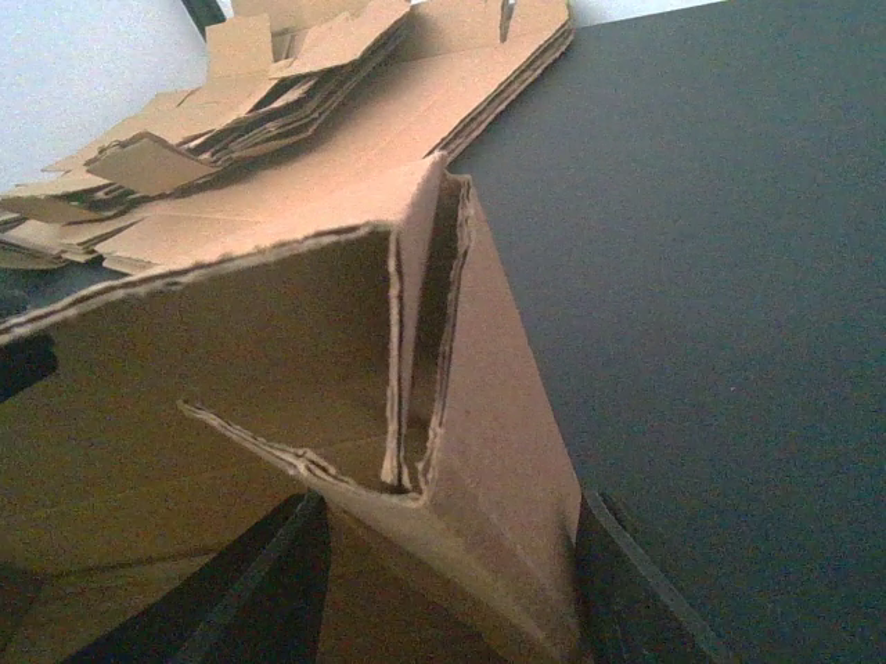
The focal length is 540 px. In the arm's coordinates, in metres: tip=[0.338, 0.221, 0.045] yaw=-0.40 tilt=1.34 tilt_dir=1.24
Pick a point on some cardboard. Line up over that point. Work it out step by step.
Cardboard: at (445, 490)
Going straight down, the gripper lands at: (515, 624)
Gap right in the picture ≈ 0.012 m (as if seen from straight overhead; perspective puts the point's pixel left of the landing spot)
Gap up in the picture ≈ -0.020 m (as if seen from straight overhead; perspective puts the point's pixel above the landing spot)
Picture right, in the arm's axes = (cos(yaw), sin(yaw)) = (cos(-0.40), sin(-0.40)) = (0.921, -0.389)
Picture up, in the arm's axes = (-sin(yaw), cos(yaw)) = (0.389, 0.921)
Move = gap right × picture right + gap up × picture up = 0.012 × (0.921, -0.389) + (-0.020) × (0.389, 0.921) = (0.003, -0.023) m
Target = tip + move = (0.338, 0.221) + (0.003, -0.023) = (0.341, 0.198) m
Distance to move = √(0.003² + (-0.023)²) = 0.023 m
Lined up before the move (within 0.02 m)? 0.023 ≥ 0.02, so no
